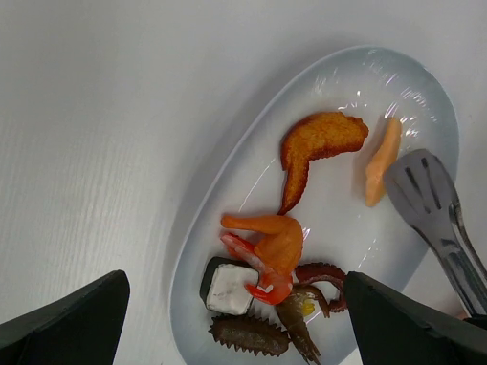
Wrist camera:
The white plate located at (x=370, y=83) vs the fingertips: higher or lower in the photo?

higher

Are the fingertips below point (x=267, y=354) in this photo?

no

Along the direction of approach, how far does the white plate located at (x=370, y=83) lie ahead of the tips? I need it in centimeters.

20.8

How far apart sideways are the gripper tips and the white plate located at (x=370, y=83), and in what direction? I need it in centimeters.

10.5 right

